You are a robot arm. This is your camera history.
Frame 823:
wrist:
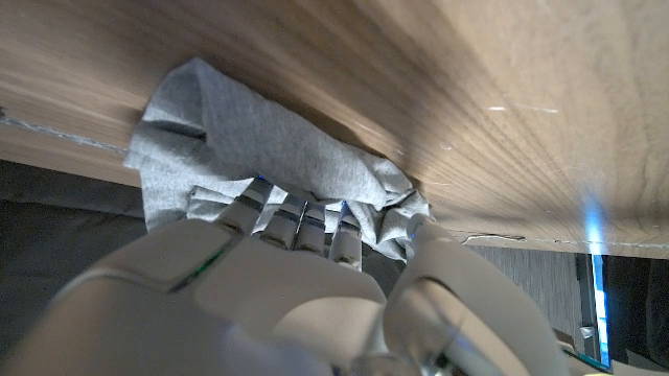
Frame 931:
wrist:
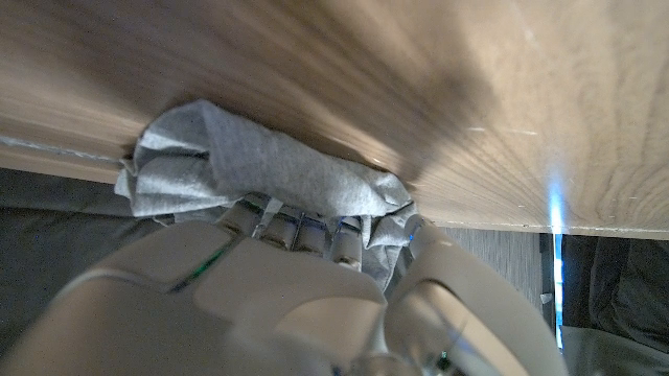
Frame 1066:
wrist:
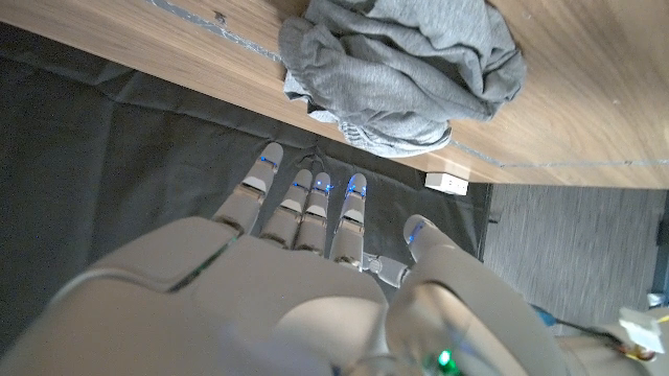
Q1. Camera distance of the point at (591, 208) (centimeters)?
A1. approximately 143.1 centimeters

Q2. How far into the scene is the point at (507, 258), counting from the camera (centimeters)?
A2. approximately 166.5 centimeters

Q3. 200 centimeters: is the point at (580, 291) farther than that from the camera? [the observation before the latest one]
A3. no

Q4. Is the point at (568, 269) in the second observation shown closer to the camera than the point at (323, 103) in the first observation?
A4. no

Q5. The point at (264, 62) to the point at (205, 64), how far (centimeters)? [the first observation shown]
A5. approximately 2.1 centimeters

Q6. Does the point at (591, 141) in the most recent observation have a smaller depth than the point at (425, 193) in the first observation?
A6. no

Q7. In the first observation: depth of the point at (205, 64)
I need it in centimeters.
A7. approximately 8.2 centimeters

